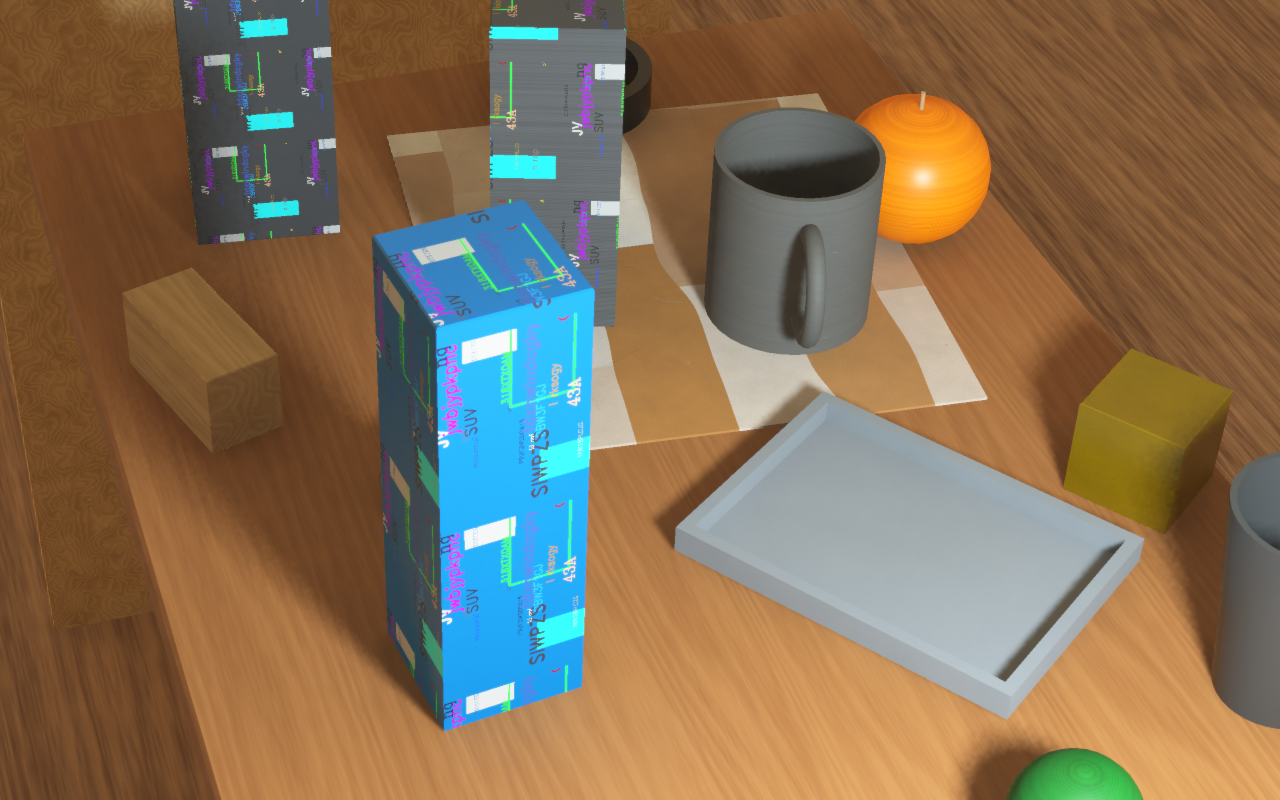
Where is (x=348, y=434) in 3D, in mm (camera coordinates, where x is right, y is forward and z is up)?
(-142, 1173, -17)

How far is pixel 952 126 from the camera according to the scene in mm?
1273

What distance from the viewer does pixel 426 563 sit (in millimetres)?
980

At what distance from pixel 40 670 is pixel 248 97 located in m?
0.90

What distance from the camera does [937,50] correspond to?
2835 mm

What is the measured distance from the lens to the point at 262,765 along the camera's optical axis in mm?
1004

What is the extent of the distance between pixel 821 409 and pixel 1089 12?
6.104 ft

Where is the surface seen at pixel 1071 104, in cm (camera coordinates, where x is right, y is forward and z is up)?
(49.5, 275.2, 33.9)

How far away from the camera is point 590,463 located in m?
1.16

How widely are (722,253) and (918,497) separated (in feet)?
0.55

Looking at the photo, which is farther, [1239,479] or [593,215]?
[593,215]

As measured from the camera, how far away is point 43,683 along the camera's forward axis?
6.510ft

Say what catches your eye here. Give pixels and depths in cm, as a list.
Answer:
- tray [912,551]: 111.6 cm
- box [484,457]: 93.7 cm

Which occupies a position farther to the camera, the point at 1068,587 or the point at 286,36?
the point at 286,36

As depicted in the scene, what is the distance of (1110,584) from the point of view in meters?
1.09

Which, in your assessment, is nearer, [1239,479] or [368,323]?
[1239,479]

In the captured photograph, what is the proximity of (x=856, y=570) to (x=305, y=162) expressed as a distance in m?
0.38

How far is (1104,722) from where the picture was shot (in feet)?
3.42
